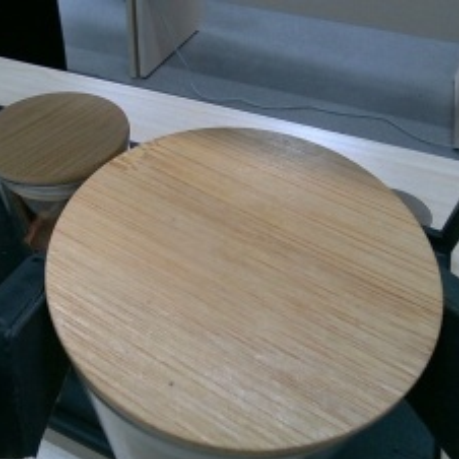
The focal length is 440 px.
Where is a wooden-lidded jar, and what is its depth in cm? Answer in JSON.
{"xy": [244, 283], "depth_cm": 6.4}
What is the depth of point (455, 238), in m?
0.265
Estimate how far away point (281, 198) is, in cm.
7.3
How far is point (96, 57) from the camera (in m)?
1.843
